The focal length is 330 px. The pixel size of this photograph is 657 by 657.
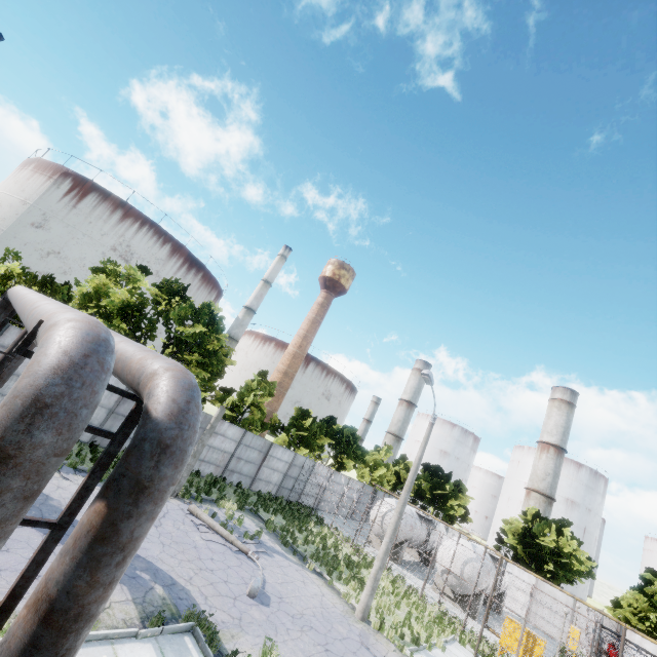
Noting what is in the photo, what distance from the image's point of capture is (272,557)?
14.9 m

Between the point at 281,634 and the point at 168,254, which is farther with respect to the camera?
the point at 168,254

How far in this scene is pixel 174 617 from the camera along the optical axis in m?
8.27

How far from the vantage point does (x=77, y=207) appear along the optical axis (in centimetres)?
6725

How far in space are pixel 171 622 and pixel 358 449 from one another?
3052 cm

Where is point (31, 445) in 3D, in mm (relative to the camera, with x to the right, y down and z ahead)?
(-2127, 834, 2352)

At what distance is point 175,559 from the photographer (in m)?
10.8

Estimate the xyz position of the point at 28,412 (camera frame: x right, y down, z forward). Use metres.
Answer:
(-2.17, 0.60, 2.37)

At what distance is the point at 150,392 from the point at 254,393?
26636 mm

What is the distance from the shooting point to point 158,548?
35.8ft

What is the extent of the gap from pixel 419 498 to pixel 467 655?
25.6m

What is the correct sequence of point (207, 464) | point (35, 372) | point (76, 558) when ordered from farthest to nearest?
1. point (207, 464)
2. point (76, 558)
3. point (35, 372)

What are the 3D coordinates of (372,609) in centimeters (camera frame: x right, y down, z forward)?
(198, 1275, 1492)

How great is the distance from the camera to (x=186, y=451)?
3240 millimetres

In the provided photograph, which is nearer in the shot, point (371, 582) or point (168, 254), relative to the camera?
point (371, 582)

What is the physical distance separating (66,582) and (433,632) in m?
18.7

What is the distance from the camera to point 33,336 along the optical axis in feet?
10.8

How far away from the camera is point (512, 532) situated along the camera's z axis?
118 feet

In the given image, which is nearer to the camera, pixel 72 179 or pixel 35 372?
pixel 35 372

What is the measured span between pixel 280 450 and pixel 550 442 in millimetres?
72842

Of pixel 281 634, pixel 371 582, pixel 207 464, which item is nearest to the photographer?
pixel 281 634

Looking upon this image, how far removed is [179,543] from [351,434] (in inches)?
1082

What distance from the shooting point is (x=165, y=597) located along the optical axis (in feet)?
28.9
